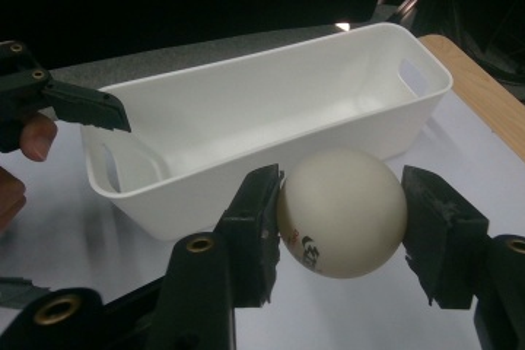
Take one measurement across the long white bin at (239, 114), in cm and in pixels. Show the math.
Physical size ≈ 25.9 cm
Opposite edges: (89, 174), (444, 92)
Size in pixels = √((444 − 89)² + (174 − 92)²) = 364 px
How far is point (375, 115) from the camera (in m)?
0.240
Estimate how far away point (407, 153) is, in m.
0.339
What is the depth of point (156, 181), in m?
0.290
